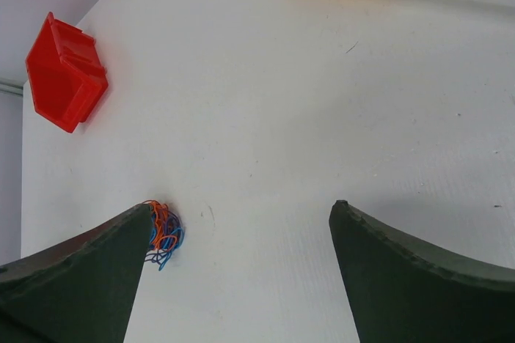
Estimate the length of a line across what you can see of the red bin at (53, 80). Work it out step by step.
Real size ~ 17.1 cm
Edges: (38, 112), (87, 35)
Apparent size = sqrt((87 - 38)**2 + (112 - 35)**2) = 91 px
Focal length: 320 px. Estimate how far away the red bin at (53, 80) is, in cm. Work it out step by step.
Depth = focal length * real size / apparent size = 320 * 17.1 / 91 = 60.1 cm
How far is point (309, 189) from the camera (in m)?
0.306
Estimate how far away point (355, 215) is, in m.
0.118
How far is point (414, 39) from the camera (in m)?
0.263
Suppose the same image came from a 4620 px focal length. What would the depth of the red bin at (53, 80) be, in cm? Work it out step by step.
Depth = focal length * real size / apparent size = 4620 * 17.1 / 91 = 868.2 cm
